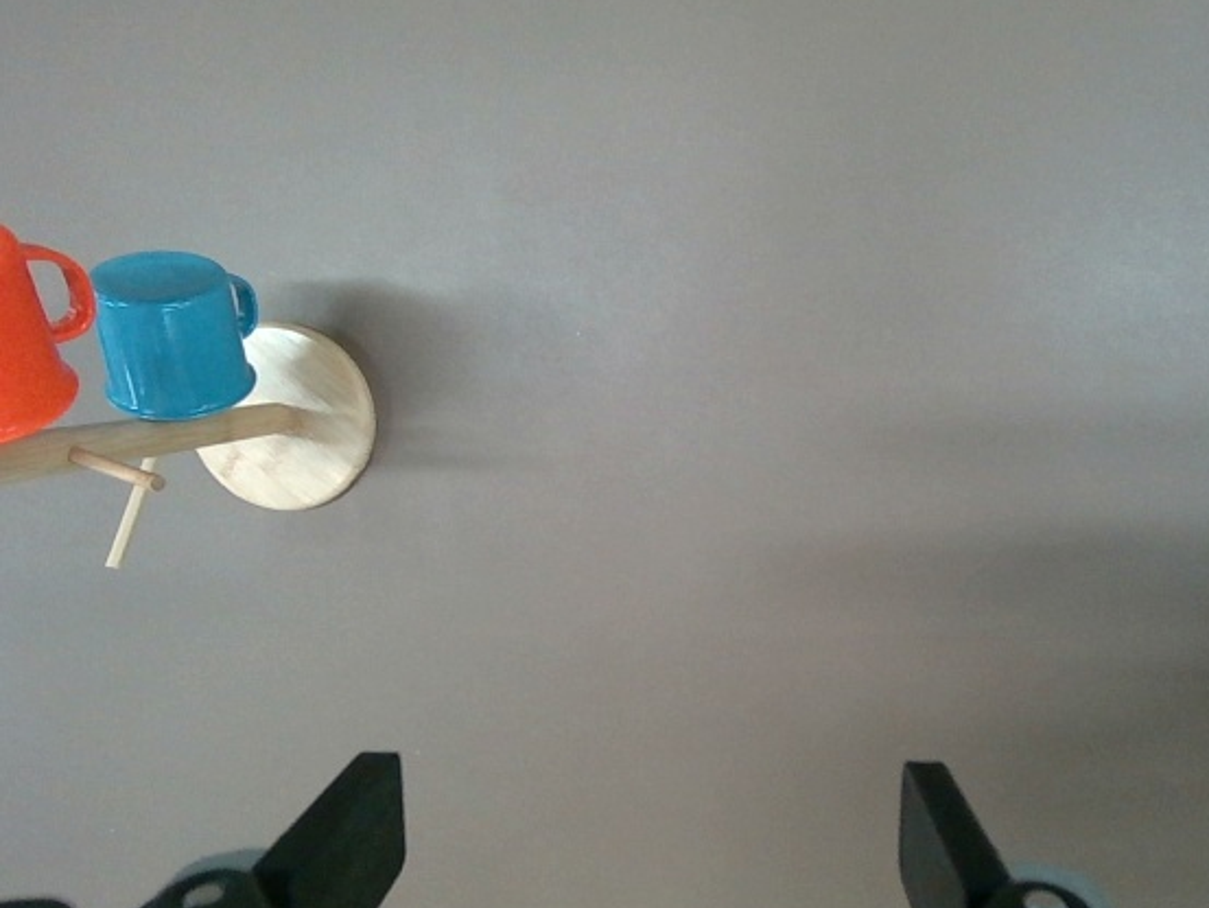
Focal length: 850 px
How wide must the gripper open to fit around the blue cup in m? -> about 0.080 meters
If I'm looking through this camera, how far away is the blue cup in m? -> about 0.433 meters
